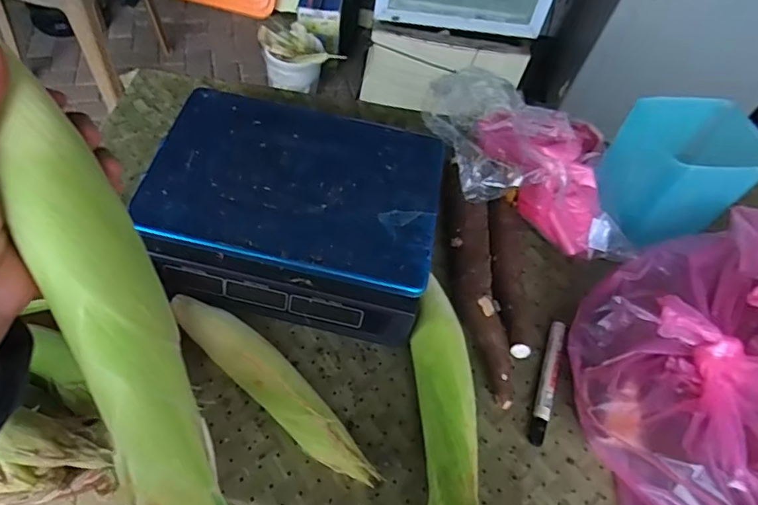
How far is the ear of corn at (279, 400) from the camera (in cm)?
51.9
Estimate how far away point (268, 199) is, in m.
0.569
